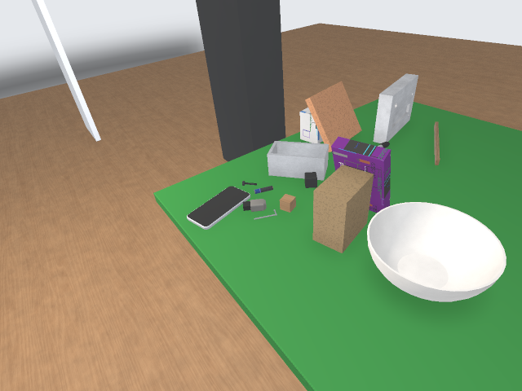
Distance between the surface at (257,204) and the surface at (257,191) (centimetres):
6.4
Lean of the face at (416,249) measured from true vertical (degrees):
73
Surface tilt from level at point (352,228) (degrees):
90
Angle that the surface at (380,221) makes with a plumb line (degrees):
15
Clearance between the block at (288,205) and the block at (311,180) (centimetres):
7.0
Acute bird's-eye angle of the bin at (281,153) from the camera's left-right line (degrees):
17
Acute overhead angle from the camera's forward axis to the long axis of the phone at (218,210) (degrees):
44
